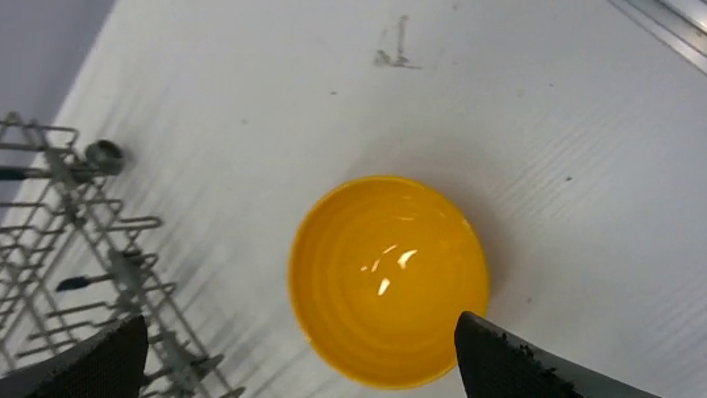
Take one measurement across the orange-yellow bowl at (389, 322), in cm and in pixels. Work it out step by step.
Real span: about 12.4 cm
Edge pixels: (333, 368), (439, 193)
Apparent span = sqrt((439 - 333)^2 + (368 - 193)^2) = 205 px
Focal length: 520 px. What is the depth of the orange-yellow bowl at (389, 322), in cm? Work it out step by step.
Depth = focal length * real span / apparent span = 520 * 12.4 / 205 = 31.5 cm
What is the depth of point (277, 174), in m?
0.392
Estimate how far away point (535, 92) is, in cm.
29.4
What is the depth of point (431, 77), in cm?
32.5
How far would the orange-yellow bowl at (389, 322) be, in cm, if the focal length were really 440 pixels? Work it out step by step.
Depth = focal length * real span / apparent span = 440 * 12.4 / 205 = 26.6 cm
